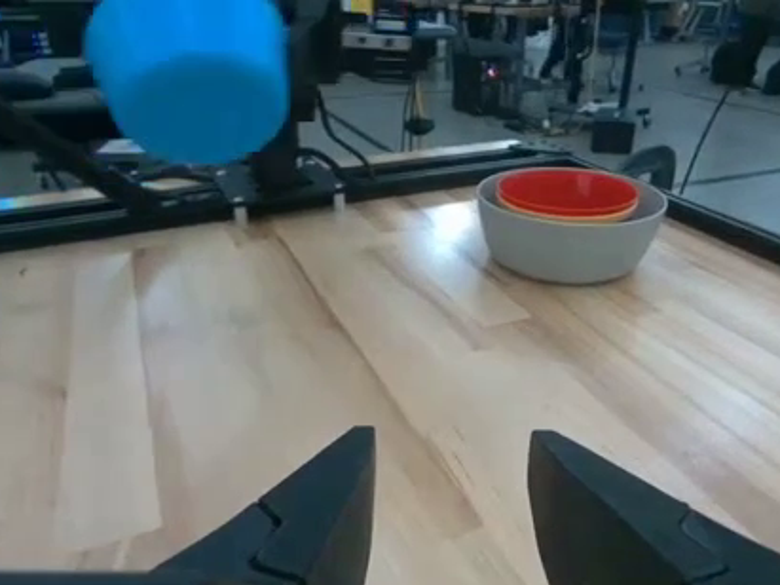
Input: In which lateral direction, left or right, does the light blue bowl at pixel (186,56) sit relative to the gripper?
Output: left
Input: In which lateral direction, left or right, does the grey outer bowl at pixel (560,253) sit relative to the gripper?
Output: right
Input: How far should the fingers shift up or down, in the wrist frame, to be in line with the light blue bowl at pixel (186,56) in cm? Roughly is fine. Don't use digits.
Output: up eight centimetres
